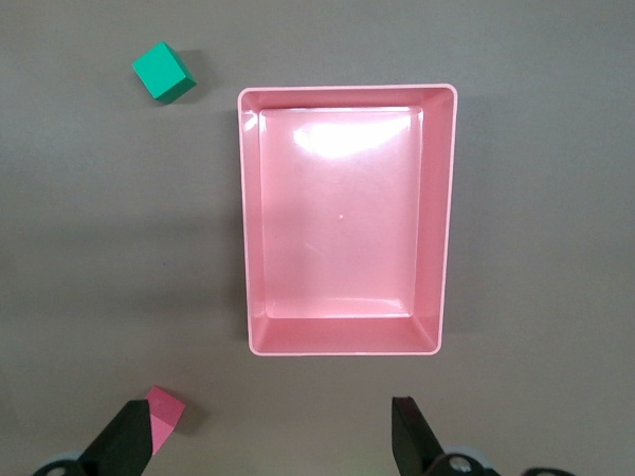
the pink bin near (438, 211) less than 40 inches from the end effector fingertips Yes.
